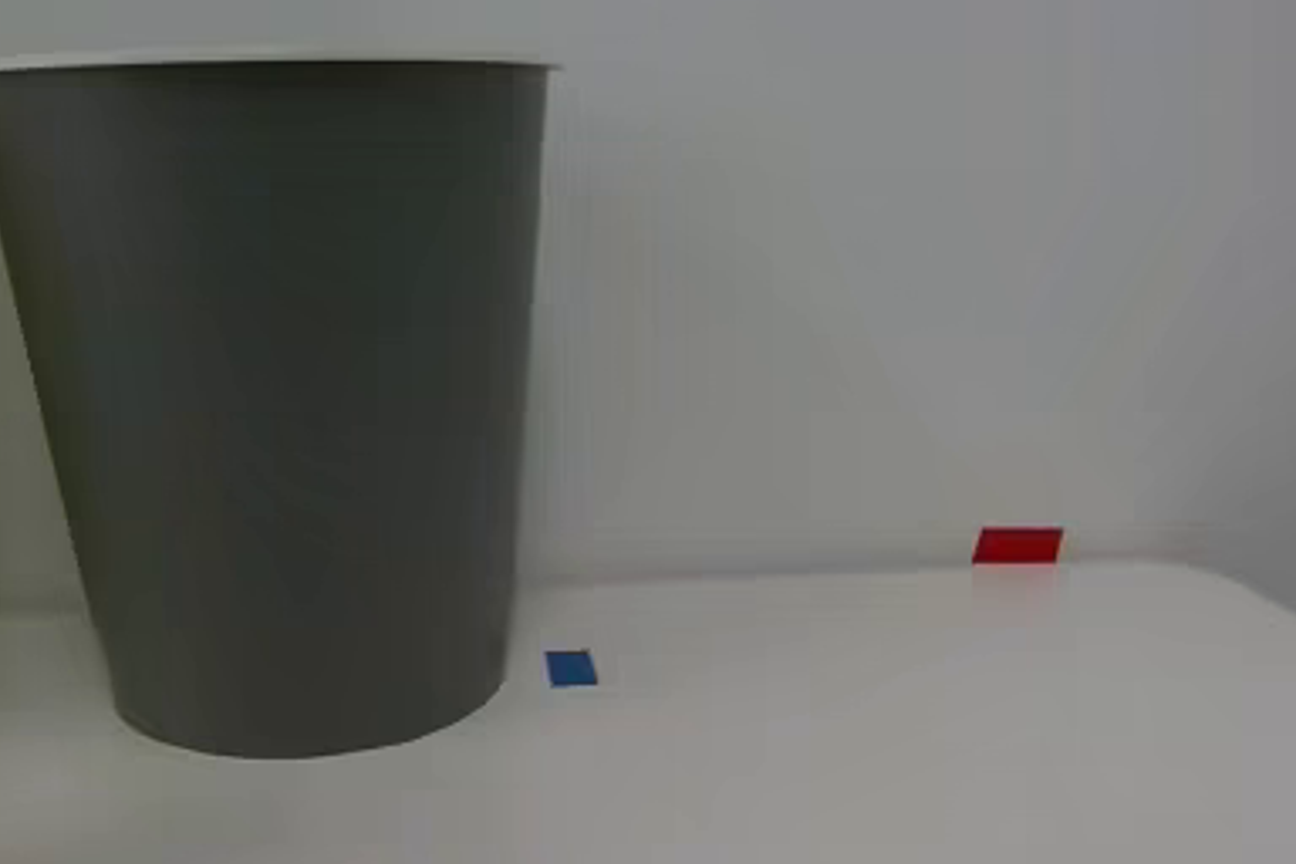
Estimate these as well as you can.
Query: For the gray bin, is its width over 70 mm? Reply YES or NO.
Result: YES
